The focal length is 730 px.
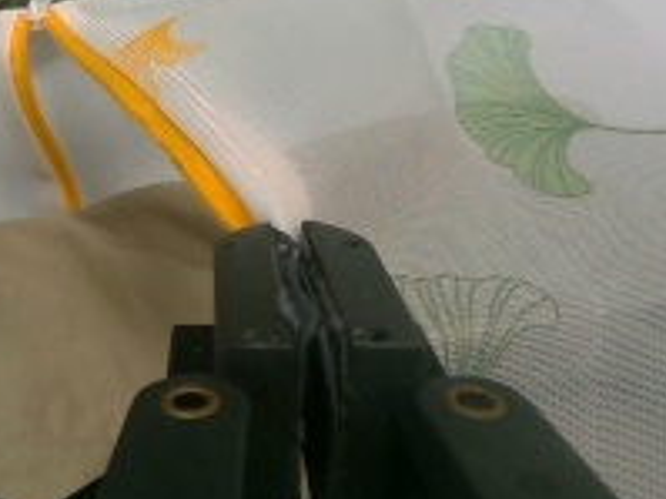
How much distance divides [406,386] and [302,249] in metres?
0.043

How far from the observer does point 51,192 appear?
26.0 centimetres

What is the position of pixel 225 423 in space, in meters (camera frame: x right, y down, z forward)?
(-0.010, 0.016, 0.068)

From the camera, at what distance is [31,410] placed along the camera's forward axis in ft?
0.652

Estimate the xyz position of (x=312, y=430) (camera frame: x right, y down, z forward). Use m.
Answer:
(-0.003, 0.021, 0.086)

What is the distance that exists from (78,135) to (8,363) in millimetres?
86

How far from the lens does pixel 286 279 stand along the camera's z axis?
9.9 cm

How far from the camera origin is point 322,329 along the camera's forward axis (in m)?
0.088

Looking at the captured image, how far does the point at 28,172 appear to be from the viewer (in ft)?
0.844

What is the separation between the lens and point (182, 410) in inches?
2.81

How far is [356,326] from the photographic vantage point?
83 millimetres

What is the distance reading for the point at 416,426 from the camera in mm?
74

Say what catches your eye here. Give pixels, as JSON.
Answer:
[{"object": "mesh laundry bag", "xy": [590, 179]}]
